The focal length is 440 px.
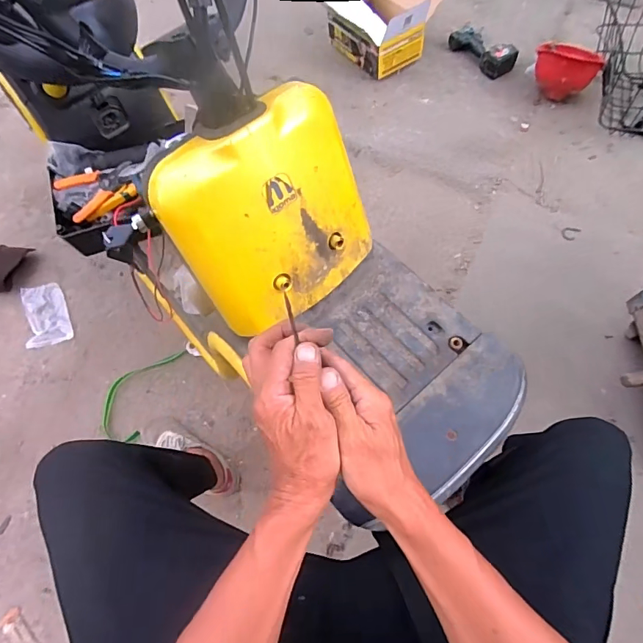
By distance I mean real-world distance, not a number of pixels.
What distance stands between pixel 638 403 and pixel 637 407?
0.01 meters

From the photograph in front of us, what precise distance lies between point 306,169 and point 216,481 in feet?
2.44

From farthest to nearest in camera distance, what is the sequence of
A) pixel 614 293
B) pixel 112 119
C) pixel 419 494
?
pixel 614 293, pixel 112 119, pixel 419 494

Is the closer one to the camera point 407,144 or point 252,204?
point 252,204

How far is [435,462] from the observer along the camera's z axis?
0.48 meters

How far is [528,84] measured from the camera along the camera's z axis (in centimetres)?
145.0

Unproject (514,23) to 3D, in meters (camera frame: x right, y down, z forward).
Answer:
(0.692, -1.072, 1.576)

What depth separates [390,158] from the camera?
4.605 ft

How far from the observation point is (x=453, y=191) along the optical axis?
1.33 meters

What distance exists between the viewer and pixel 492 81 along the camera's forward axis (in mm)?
1459

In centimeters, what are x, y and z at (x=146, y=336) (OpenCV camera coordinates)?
(-47.7, 4.1, 119.4)

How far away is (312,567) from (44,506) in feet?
1.13

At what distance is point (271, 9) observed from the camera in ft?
5.27

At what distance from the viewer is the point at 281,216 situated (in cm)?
44.5

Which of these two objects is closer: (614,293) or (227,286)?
(227,286)

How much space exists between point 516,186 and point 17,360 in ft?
4.90

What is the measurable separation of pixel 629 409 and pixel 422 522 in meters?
0.95

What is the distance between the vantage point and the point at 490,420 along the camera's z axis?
0.50m

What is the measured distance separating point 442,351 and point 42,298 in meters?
1.16

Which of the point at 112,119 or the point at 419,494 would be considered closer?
the point at 419,494

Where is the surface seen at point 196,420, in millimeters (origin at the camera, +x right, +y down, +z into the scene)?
(-307, 244, 1077)

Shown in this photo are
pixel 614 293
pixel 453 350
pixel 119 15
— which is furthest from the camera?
pixel 614 293

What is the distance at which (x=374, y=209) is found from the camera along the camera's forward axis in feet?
4.36
